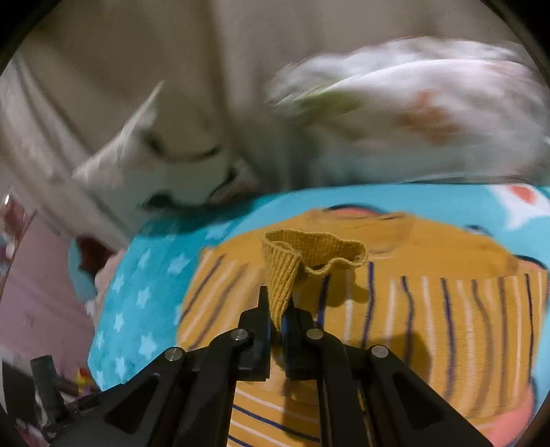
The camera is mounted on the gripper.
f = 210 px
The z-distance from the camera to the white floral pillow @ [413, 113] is 6.6 in.
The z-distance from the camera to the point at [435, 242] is 7.3 in.
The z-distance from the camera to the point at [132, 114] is 11.3 in.
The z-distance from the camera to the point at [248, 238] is 12.3 in.
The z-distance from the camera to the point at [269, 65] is 8.4 in.
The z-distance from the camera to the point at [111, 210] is 18.5 in.
